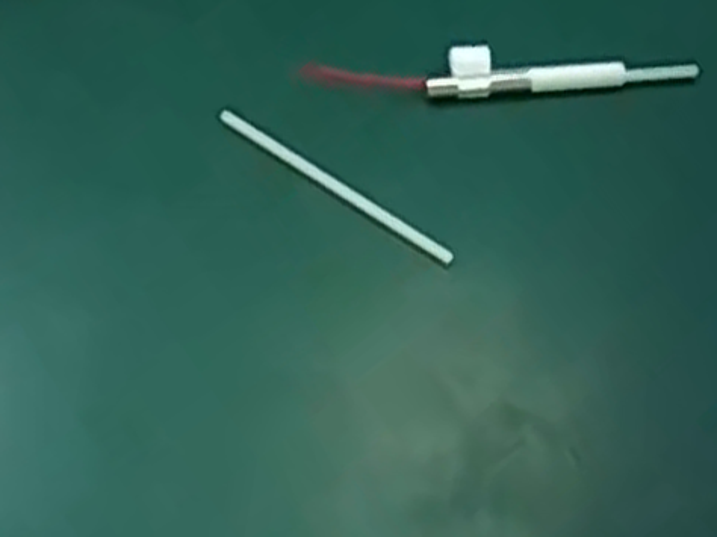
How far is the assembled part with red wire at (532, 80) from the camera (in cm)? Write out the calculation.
Edge pixels: (299, 71), (699, 71)
True span ≈ 8.9 cm
Span in the image = 699 - 299 = 400 px
Focal length ≈ 1190 px
Distance = focal length · true span / span in the image = 1190 · 8.9 / 400 = 26.5 cm
